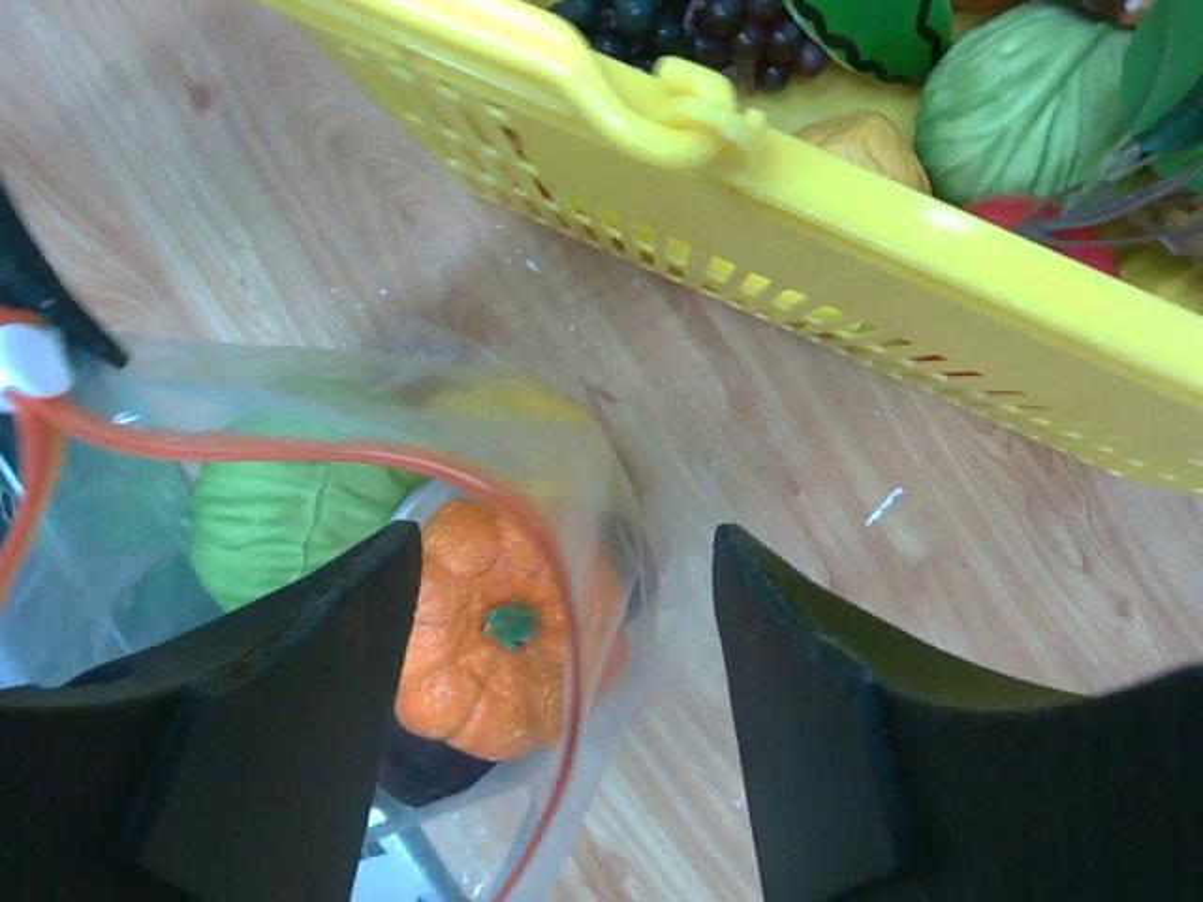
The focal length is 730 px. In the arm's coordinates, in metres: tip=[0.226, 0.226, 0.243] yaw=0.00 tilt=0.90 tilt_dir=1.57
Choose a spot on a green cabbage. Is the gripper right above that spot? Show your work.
Green cabbage: at (1021, 111)
Where the gripper would land: (580, 498)
Error right in the image ~ 0.179 m
Error up in the image ~ 0.160 m
Image right, in the arm's axes = (cos(yaw), sin(yaw)) = (cos(0.00), sin(0.00)) = (1.000, 0.000)
Image up, in the arm's axes = (-sin(yaw), cos(yaw)) = (0.000, 1.000)
Move = error right * image right + error up * image up = 0.179 * (1.000, 0.000) + 0.160 * (0.000, 1.000) = (0.179, 0.160) m
Goal = tip + move = (0.226, 0.226) + (0.179, 0.160) = (0.405, 0.386) m
Length of the move = sqrt(0.179**2 + 0.160**2) = 0.240 m
Lined up (within 0.02 m)? 0.240 >= 0.02, so no
